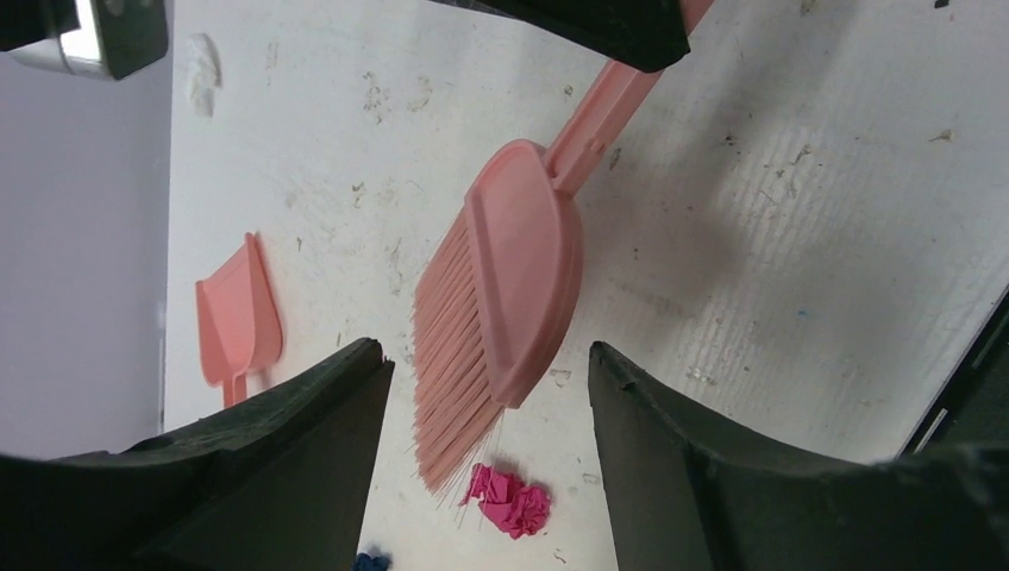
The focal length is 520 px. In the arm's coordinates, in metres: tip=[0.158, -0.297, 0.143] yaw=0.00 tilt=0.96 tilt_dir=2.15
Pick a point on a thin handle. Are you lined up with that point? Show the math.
Thin handle: pixel (618, 92)
Going straight down, the gripper lands at: (514, 341)
Error right in the picture ≈ 0.020 m
Error up in the picture ≈ 0.077 m
Picture right, in the arm's axes = (cos(yaw), sin(yaw)) = (cos(0.00), sin(0.00)) = (1.000, 0.000)
Picture up, in the arm's axes = (-sin(yaw), cos(yaw)) = (0.000, 1.000)
Move = error right * picture right + error up * picture up = 0.020 * (1.000, 0.000) + 0.077 * (0.000, 1.000) = (0.020, 0.077) m
Target = tip + move = (0.158, -0.297) + (0.020, 0.077) = (0.178, -0.220) m
Length of the move = sqrt(0.020^2 + 0.077^2) = 0.080 m
Lined up (within 0.02 m)? 0.080 >= 0.02, so no
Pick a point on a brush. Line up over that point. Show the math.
Brush: pixel (495, 297)
Going straight down, the gripper lands at: (514, 341)
Error right in the picture ≈ -0.018 m
Error up in the picture ≈ 0.011 m
Picture right, in the arm's axes = (cos(yaw), sin(yaw)) = (cos(0.00), sin(0.00)) = (1.000, 0.000)
Picture up, in the arm's axes = (-sin(yaw), cos(yaw)) = (0.000, 1.000)
Move = error right * picture right + error up * picture up = -0.018 * (1.000, 0.000) + 0.011 * (0.000, 1.000) = (-0.018, 0.011) m
Target = tip + move = (0.158, -0.297) + (-0.018, 0.011) = (0.140, -0.286) m
Length of the move = sqrt((-0.018)^2 + 0.011^2) = 0.021 m
Lined up already (within 0.02 m)? 0.021 >= 0.02, so no
